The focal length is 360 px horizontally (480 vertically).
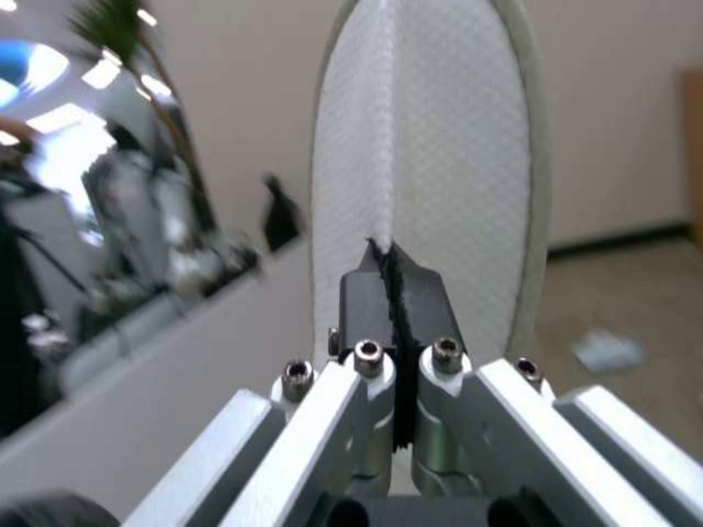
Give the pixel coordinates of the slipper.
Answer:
(439, 161)

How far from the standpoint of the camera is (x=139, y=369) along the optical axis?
0.732m

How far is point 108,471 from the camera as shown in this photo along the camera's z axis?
0.663 m

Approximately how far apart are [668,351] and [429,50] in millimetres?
1082

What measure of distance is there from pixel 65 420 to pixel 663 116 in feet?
5.742

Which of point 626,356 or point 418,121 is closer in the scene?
point 418,121

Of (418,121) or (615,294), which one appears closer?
(418,121)

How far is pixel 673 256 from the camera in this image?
46.89 inches

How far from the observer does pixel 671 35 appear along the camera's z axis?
113.8 centimetres

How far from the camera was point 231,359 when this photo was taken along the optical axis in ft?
2.978

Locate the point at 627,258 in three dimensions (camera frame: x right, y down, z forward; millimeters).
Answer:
(1018, -14, 1309)

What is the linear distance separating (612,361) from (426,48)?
1057 millimetres

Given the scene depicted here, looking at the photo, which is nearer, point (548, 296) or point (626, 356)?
point (626, 356)

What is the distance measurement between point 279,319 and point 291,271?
0.129m

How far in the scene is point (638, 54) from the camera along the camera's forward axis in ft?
3.887

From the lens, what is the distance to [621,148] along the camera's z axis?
126.2cm

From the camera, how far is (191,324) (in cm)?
84.3

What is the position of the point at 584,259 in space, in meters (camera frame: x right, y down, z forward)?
(0.951, -0.011, 1.447)
